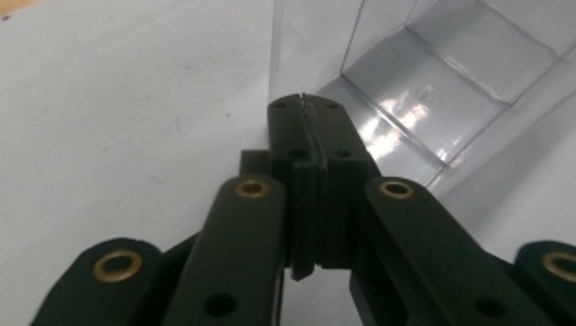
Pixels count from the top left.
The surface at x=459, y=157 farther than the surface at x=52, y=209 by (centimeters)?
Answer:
2.4 centimeters.
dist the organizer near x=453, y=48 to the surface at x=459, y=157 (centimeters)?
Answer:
5.8 centimeters.
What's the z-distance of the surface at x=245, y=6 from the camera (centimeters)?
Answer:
17.5 centimeters.
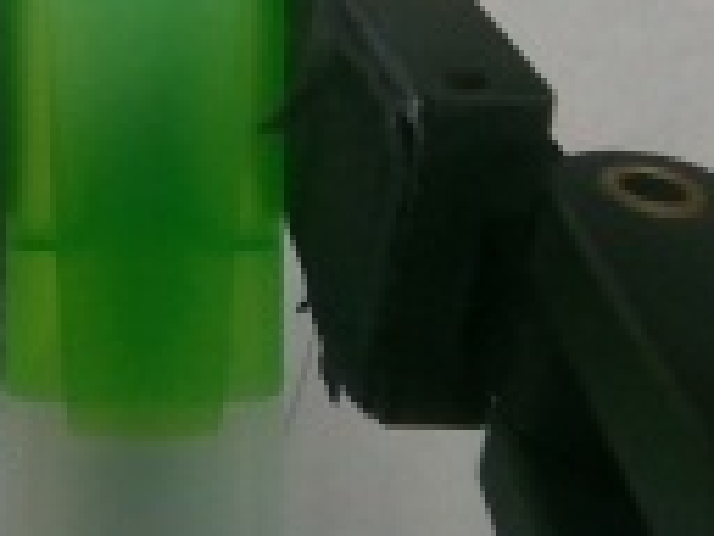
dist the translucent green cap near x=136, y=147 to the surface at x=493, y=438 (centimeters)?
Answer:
3.6 centimeters.
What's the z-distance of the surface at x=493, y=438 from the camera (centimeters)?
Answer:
9.3 centimeters.
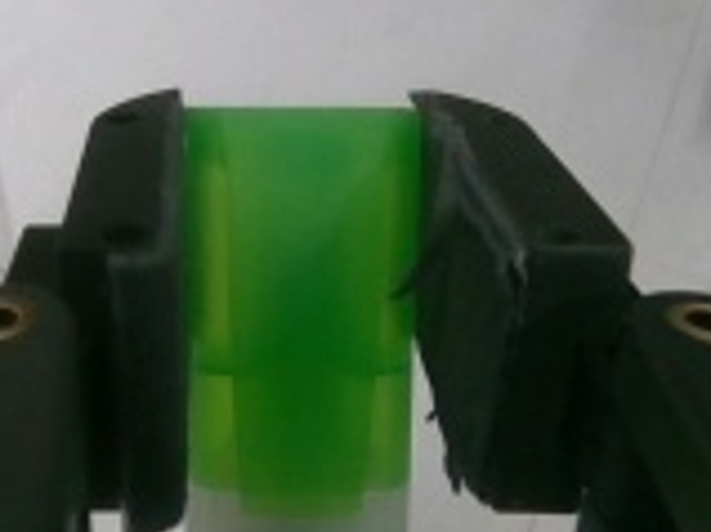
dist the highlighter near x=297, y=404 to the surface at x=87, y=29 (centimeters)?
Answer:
21.4 centimeters.
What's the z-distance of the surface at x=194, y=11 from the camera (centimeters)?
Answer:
29.8 centimeters.
